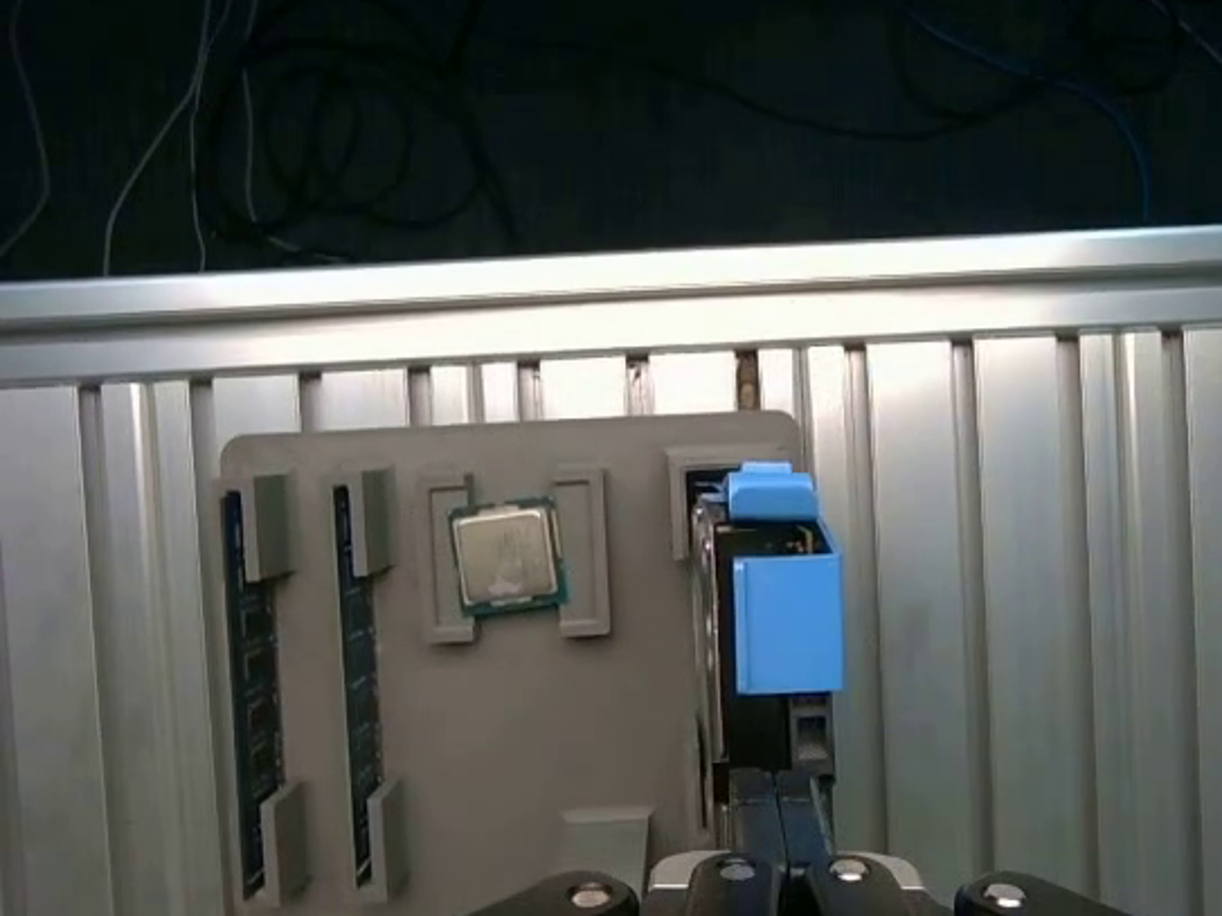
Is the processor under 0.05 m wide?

yes

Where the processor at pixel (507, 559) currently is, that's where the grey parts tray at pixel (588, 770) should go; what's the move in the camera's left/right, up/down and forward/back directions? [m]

0.03 m to the left, then 0.08 m up, then 0.02 m back

